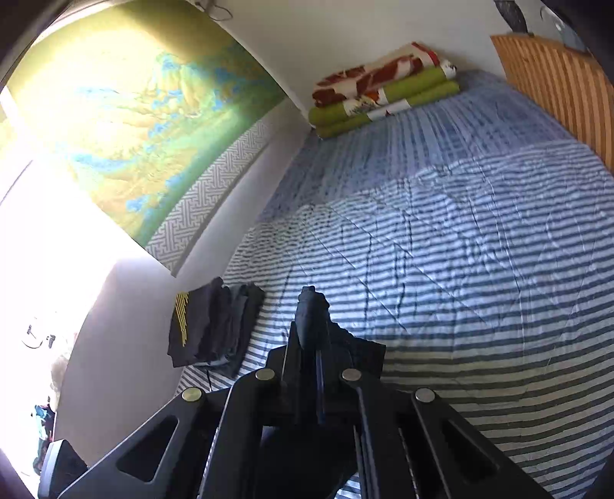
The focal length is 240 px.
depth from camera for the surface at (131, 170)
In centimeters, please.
Depth: 61.5 cm.
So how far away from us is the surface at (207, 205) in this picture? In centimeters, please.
Maybe 87.7 cm.
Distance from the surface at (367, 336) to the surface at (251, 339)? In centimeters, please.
31.7 cm
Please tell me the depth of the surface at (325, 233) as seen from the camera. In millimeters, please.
Looks like 663 mm.
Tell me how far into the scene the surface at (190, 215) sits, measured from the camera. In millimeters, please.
It's 812 mm away.
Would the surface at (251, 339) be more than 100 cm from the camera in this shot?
No
